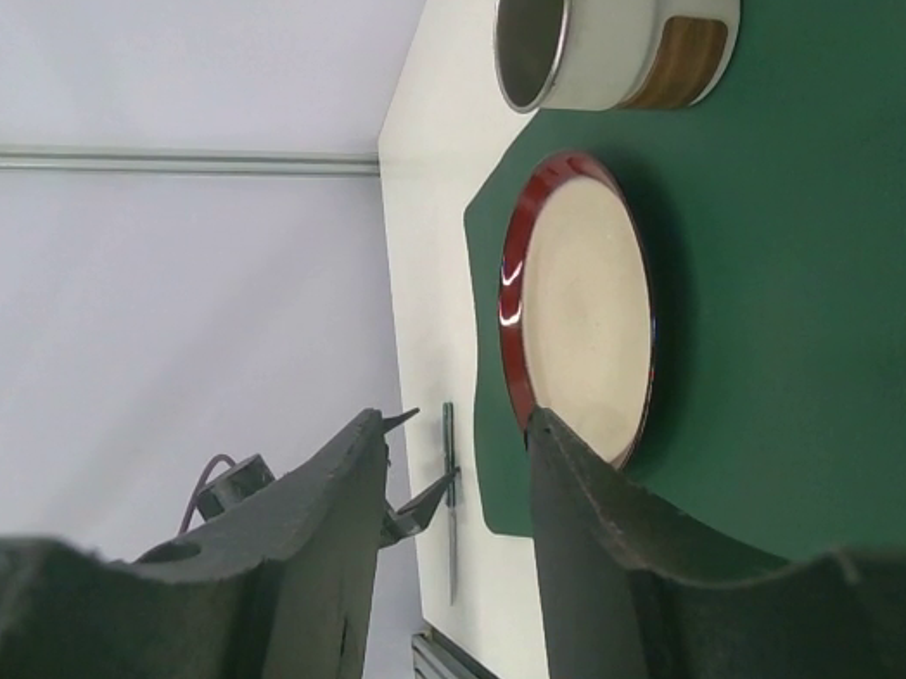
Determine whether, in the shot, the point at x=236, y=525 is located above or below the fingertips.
Below.
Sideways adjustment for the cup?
Right 5.6 cm.
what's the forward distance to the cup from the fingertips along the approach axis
17.3 cm.
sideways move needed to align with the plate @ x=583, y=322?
Right 7.3 cm.
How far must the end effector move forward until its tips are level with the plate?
18.3 cm.
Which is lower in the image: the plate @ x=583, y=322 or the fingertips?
The fingertips.
